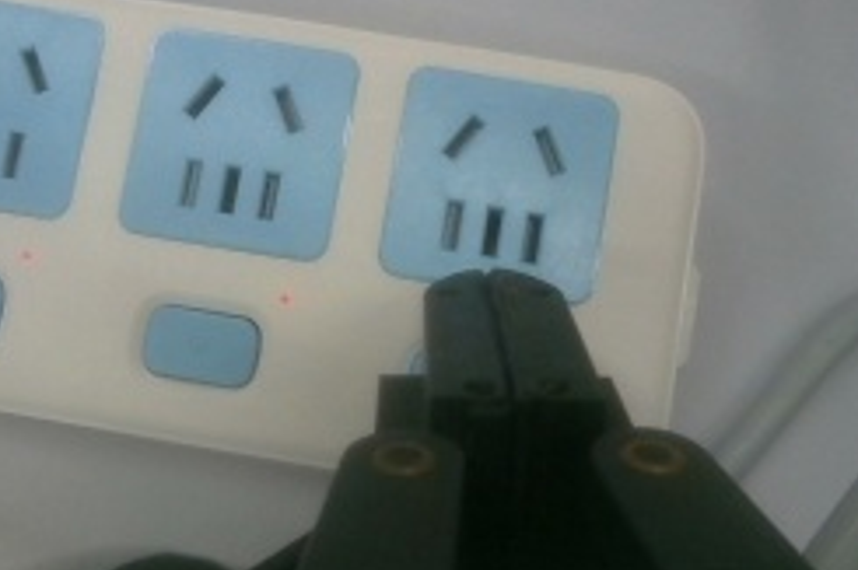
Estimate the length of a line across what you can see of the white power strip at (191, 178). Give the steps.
True size ~ 6.9 cm
Edge pixels: (152, 436), (217, 11)
Size in the image = sqrt((217 - 152)**2 + (436 - 11)**2) = 430 px
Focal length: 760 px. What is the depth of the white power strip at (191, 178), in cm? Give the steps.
Depth = focal length * true size / size in the image = 760 * 6.9 / 430 = 12.2 cm
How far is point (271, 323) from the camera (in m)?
0.119
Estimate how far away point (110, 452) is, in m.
0.147
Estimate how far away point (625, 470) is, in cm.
7.0
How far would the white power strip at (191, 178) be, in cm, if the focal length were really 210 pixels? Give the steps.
Depth = focal length * true size / size in the image = 210 * 6.9 / 430 = 3.4 cm
